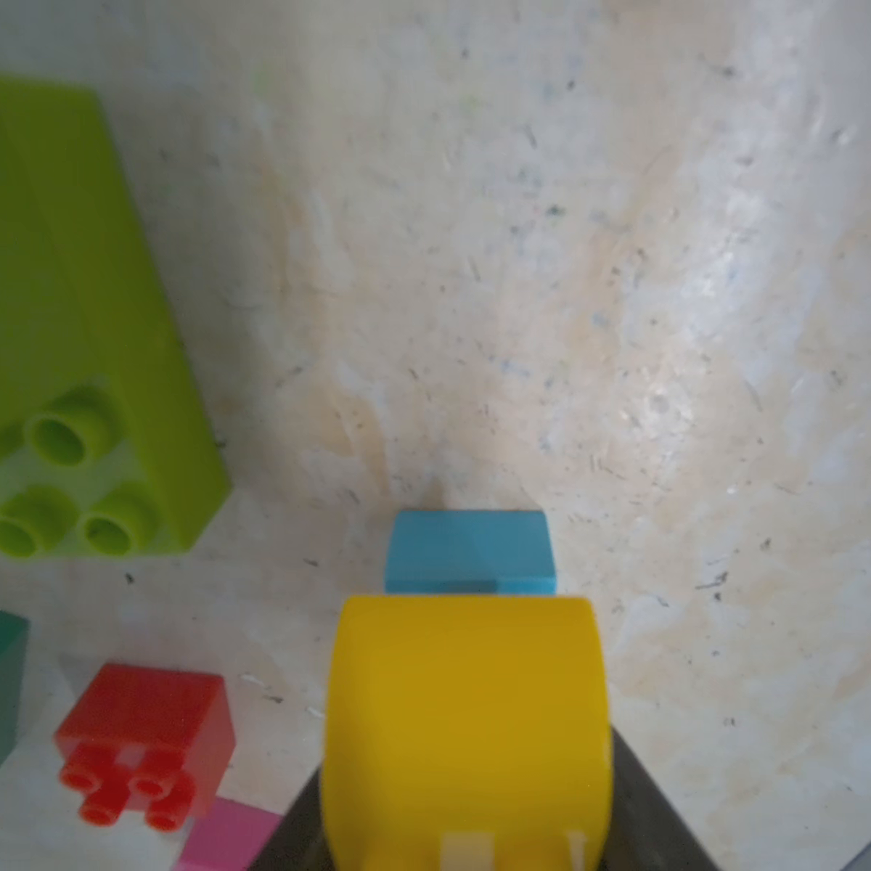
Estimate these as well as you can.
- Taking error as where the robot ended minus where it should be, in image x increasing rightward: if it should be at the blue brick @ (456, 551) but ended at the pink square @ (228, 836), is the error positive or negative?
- negative
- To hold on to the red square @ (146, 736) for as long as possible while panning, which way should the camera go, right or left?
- left
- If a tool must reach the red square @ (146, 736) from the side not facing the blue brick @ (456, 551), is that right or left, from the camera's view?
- left
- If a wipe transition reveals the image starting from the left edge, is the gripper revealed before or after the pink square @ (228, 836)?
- after
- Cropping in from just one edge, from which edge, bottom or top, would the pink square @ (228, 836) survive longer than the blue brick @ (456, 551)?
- top
